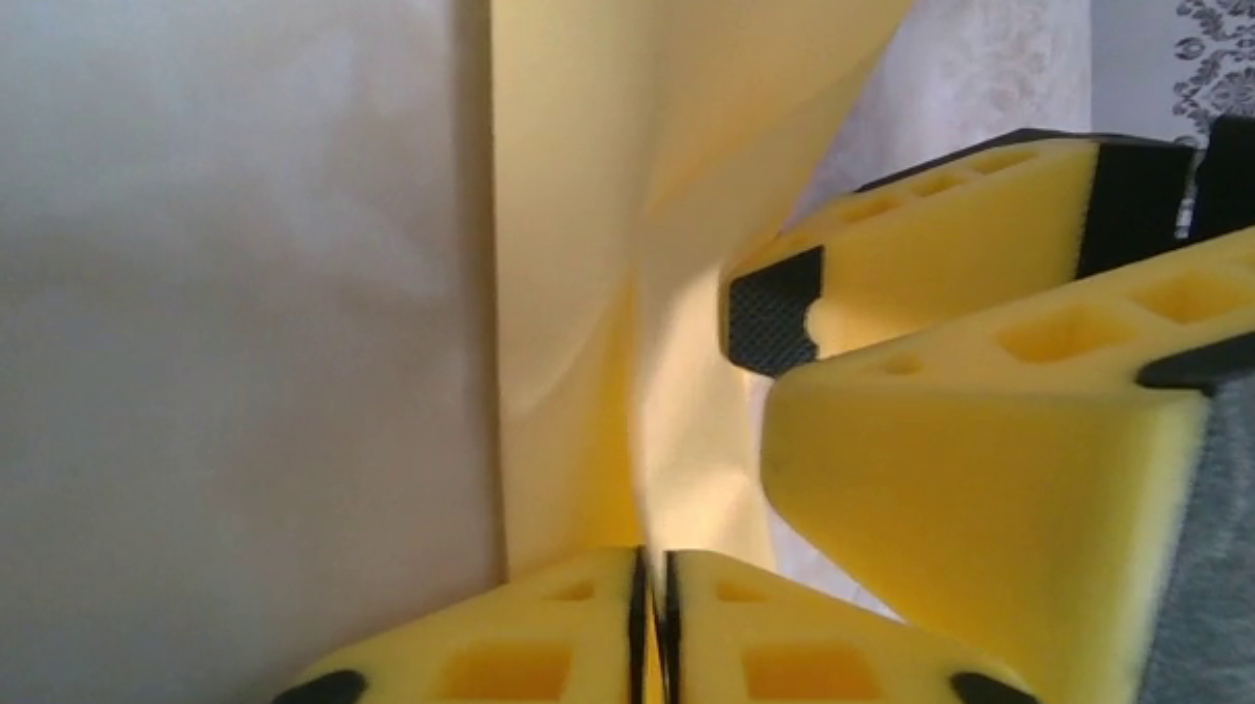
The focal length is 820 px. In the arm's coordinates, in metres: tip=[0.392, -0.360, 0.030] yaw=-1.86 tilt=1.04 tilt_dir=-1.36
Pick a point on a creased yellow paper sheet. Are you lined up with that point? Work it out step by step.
Creased yellow paper sheet: at (688, 44)
Spot straight below the gripper: (656, 587)
Error right in the image ≈ 0.021 m
Error up in the image ≈ 0.068 m
Image right, in the arm's axes = (cos(yaw), sin(yaw)) = (cos(-1.86), sin(-1.86)) = (-0.285, -0.958)
Image up, in the arm's axes = (-sin(yaw), cos(yaw)) = (0.958, -0.285)
Move = error right × image right + error up × image up = 0.021 × (-0.285, -0.958) + 0.068 × (0.958, -0.285) = (0.059, -0.039) m
New position = tip + move = (0.392, -0.360) + (0.059, -0.039) = (0.451, -0.399) m
Distance to move = √(0.059² + (-0.039)²) = 0.071 m
Lined up (within 0.02 m)? 0.071 ≥ 0.02, so no
